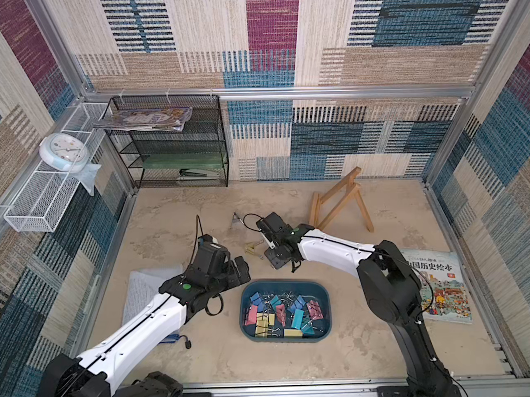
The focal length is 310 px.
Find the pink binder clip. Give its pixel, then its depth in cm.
(313, 305), 88.2 cm
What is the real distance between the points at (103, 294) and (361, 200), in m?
0.840
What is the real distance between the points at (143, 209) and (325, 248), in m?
0.764
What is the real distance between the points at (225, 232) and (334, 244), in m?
0.510
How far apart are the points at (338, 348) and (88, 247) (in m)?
0.808
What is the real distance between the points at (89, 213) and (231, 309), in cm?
54.4
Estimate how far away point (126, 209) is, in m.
1.210
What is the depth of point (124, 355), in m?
0.453
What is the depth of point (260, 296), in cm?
90.7
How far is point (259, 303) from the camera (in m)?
0.893
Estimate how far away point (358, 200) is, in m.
0.963
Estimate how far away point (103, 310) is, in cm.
91.7
